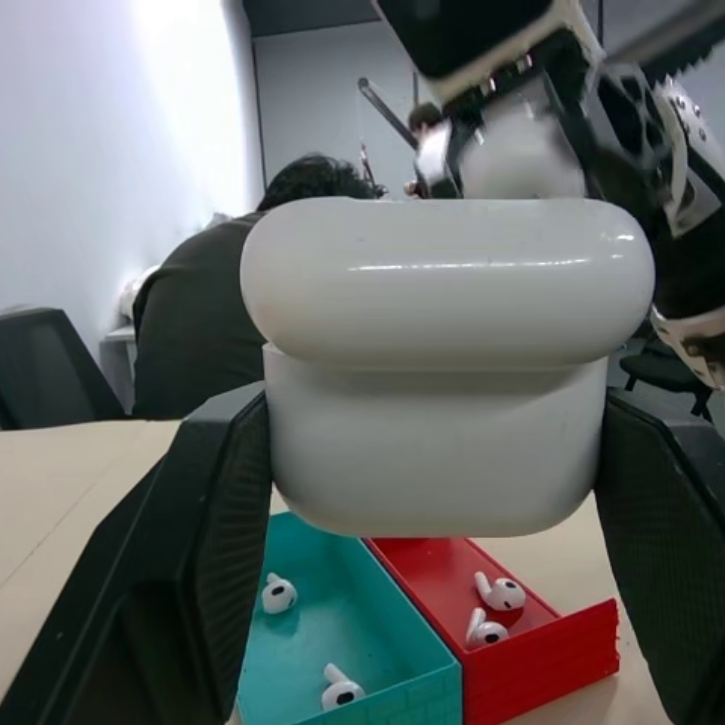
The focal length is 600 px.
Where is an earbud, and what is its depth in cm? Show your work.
Pixel: (506, 597)
Edges: (476, 588), (524, 599)
Size in the image = √((524 - 476)² + (599 - 588)²) = 49 px
True size ≈ 2.7 cm
Distance from the camera = focal length · true size / size in the image = 600 · 2.7 / 49 = 33.1 cm
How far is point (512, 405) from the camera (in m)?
0.085
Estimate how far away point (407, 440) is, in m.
0.086
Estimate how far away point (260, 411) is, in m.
0.089
